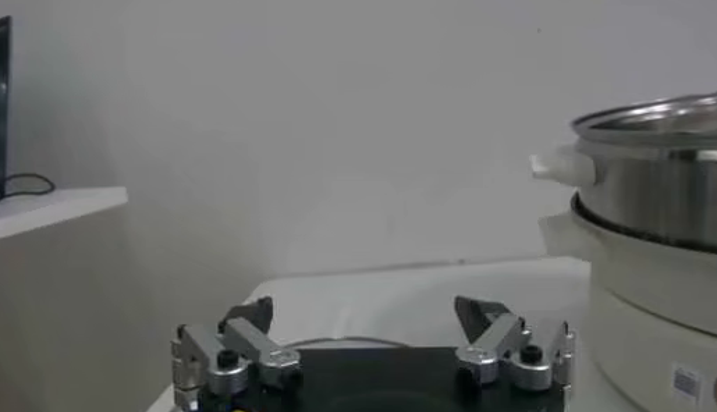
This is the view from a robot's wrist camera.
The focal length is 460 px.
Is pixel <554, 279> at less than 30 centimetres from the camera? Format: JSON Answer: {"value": false}
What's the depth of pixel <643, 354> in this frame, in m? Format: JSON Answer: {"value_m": 0.339}
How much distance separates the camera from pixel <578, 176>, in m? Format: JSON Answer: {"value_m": 0.360}
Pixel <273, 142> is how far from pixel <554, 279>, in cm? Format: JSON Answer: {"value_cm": 46.0}
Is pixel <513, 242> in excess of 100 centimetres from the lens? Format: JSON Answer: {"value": false}
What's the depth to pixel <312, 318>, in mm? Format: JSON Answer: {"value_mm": 600}
